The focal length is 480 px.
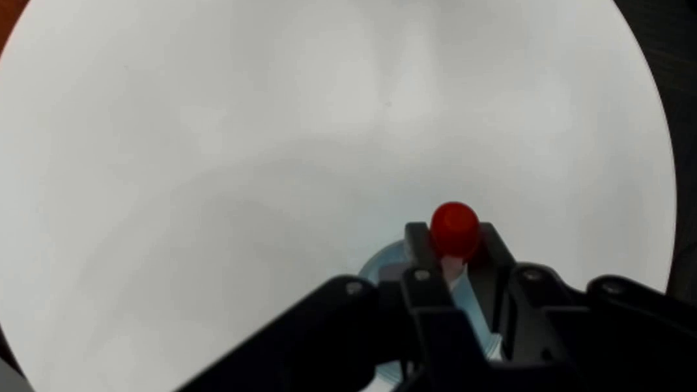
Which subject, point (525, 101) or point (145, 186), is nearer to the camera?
point (525, 101)

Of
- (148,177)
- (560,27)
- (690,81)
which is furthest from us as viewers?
(690,81)

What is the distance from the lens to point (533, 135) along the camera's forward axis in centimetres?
38.2

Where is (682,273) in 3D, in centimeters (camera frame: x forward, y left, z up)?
(105.2, -75.0, -17.5)

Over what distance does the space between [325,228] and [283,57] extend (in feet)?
0.480

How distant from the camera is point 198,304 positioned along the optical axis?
0.422 m

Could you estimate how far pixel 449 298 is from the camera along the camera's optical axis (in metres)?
0.116

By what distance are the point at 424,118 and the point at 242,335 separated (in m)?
0.244

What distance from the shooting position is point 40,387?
446mm

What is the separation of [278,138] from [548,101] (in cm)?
22.1

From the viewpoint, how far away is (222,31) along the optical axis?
1.313 ft

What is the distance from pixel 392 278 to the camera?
142mm

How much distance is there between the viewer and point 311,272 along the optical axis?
40.9cm

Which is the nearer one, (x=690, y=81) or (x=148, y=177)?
(x=148, y=177)

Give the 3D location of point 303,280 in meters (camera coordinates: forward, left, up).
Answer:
(0.410, 0.038, -0.073)

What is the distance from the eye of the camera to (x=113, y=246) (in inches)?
16.74

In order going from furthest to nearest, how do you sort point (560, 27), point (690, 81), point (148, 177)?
point (690, 81)
point (148, 177)
point (560, 27)

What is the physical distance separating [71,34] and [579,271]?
1.540ft

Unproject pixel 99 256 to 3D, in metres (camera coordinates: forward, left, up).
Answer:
(0.427, 0.219, -0.053)

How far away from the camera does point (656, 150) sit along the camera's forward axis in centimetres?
37.8

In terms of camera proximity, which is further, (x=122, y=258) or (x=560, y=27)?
(x=122, y=258)

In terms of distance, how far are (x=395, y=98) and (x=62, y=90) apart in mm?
285

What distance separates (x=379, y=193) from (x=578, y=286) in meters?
0.182
